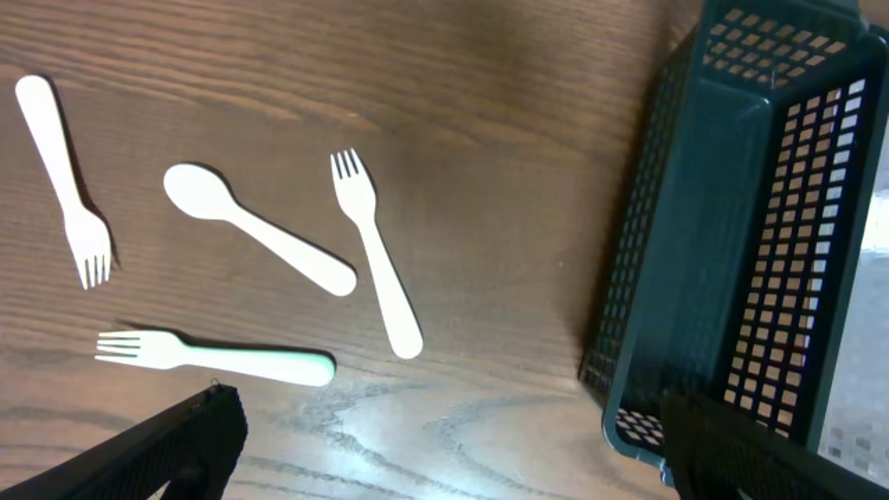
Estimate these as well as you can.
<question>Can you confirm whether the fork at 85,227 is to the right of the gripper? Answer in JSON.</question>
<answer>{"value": false}</answer>
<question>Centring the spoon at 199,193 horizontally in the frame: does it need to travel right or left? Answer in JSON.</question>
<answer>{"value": "right"}</answer>
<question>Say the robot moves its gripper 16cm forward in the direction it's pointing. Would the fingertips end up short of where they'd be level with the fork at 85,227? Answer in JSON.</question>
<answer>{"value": true}</answer>
